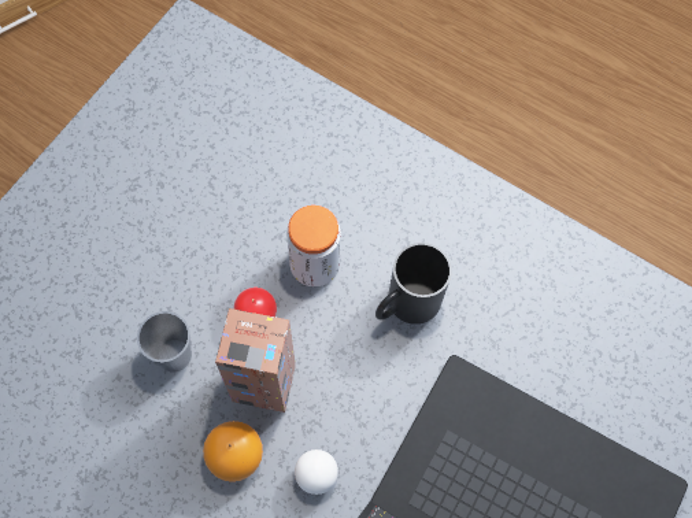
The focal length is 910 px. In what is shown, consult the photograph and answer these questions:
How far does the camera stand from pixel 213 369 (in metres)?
1.26

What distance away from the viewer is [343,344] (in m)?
1.28

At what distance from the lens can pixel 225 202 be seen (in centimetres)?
135.5

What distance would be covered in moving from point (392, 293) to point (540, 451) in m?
0.29

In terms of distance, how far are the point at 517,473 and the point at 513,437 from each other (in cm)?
4.7

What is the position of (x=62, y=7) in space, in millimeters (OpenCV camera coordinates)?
(-815, -723, 2595)

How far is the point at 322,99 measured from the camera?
4.674ft

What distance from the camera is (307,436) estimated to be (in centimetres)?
122.6

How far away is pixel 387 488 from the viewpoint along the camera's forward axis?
3.907 ft

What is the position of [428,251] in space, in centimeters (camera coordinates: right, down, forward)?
(11.1, -1.0, 122.7)

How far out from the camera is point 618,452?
121.4 centimetres

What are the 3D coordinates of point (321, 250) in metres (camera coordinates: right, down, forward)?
(-0.032, -0.012, 1.186)

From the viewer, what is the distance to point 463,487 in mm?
1193

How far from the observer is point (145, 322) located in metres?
1.19
